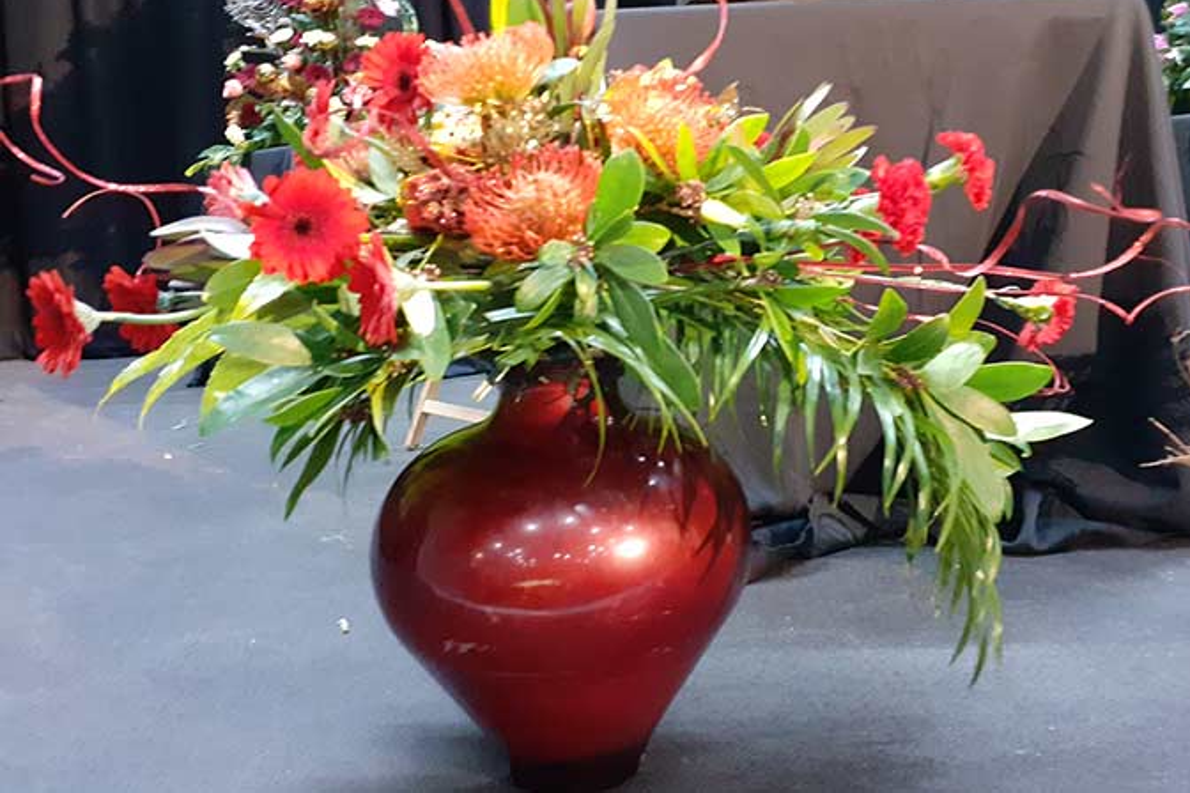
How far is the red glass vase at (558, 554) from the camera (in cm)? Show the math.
Edges: (400, 471), (641, 762)
Real size: about 18.8 cm
Size in the image = sqrt((641 - 400)^2 + (762 - 471)^2) = 378 px
Focal length: about 1160 px
Distance = focal length * real size / size in the image = 1160 * 18.8 / 378 = 57.7 cm
